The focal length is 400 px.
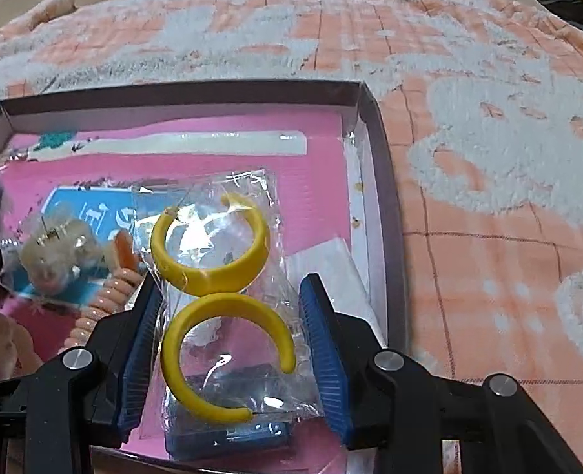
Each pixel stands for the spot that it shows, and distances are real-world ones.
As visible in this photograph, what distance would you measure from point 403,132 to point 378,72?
9.8 cm

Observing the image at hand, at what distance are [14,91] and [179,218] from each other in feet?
1.205

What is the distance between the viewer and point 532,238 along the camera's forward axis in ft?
0.645

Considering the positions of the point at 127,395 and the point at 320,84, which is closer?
the point at 127,395

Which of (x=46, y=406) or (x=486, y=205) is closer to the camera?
(x=46, y=406)

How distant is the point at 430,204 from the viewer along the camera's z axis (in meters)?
0.218

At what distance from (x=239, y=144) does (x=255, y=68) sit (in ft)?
0.405

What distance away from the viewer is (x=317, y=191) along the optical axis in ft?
0.754

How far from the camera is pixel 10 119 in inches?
10.67

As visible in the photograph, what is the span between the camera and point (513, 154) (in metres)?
0.247

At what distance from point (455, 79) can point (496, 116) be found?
0.065 meters

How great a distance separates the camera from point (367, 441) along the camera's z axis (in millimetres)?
71

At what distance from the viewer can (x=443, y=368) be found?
0.503 feet

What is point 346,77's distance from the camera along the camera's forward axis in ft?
1.070

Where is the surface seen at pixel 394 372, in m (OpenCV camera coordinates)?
(0.023, 0.029, 0.080)

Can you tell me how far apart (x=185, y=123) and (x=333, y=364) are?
0.226 m

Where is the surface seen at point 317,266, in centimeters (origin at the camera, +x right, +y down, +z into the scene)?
(1.1, 1.3, 17.0)

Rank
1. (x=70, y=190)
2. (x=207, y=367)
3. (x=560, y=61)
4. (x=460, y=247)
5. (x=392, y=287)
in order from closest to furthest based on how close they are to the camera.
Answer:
(x=207, y=367) → (x=392, y=287) → (x=460, y=247) → (x=70, y=190) → (x=560, y=61)

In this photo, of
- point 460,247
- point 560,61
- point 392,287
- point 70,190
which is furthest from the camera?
point 560,61

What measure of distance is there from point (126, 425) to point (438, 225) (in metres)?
0.184

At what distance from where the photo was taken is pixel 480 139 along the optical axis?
0.852 feet

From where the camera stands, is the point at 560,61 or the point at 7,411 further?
the point at 560,61

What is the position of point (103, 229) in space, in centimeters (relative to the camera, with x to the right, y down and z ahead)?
(-10.5, -0.2, 20.5)
